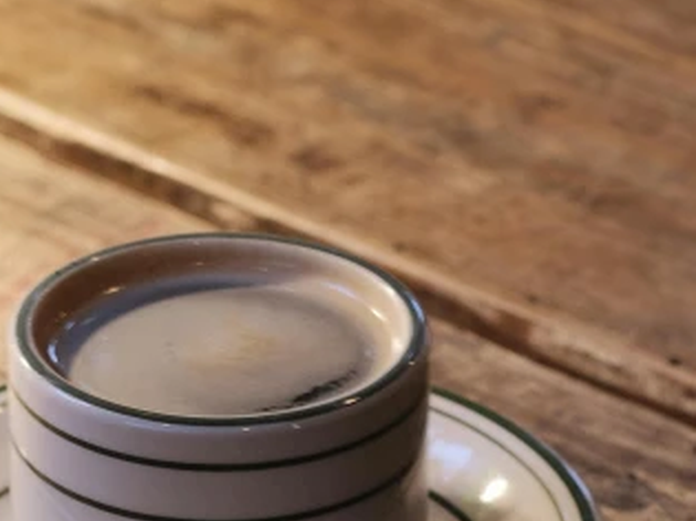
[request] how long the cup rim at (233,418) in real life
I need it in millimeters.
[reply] That's around 77 millimeters.
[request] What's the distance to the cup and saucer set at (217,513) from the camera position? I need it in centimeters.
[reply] Estimated at 60 centimeters.
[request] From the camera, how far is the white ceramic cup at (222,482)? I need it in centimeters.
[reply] 60 centimeters or so.
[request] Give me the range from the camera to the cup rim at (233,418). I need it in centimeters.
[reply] Close to 59 centimeters.
